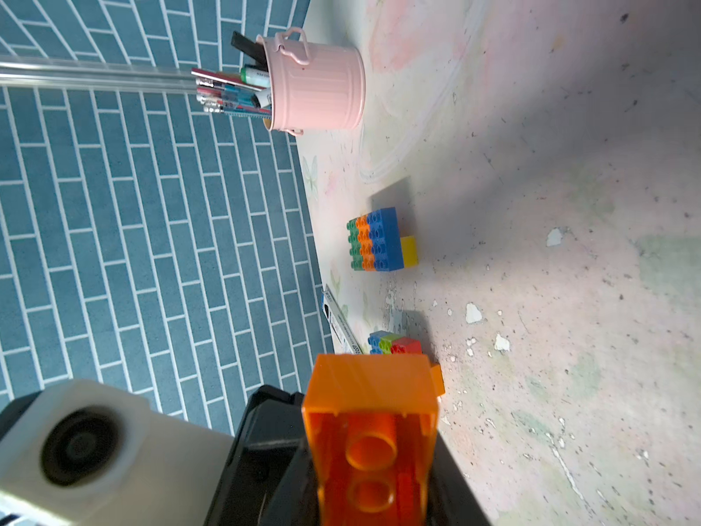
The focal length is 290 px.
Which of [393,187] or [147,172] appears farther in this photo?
[147,172]

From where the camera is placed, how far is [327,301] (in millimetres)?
683

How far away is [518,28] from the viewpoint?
19.2 cm

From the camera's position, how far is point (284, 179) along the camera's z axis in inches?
32.43

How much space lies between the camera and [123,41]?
61.3 cm

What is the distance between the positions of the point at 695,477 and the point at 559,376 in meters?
0.073

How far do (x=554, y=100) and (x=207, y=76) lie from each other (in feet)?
1.189

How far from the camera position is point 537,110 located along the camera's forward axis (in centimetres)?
18.8

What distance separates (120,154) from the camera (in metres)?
0.705

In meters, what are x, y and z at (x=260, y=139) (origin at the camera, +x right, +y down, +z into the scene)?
(-0.234, -0.303, 0.803)

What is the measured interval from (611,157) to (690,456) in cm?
14.9

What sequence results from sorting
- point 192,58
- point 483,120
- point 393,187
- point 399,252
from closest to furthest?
point 483,120, point 399,252, point 393,187, point 192,58

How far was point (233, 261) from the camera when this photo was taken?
0.789 meters

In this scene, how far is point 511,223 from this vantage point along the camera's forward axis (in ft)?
0.710

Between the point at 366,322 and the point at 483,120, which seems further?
the point at 366,322

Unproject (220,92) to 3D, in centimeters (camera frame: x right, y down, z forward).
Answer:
(-15.6, -19.2, 37.3)

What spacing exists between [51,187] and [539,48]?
0.891 m

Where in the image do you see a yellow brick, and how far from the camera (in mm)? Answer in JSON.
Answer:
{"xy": [411, 252], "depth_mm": 339}
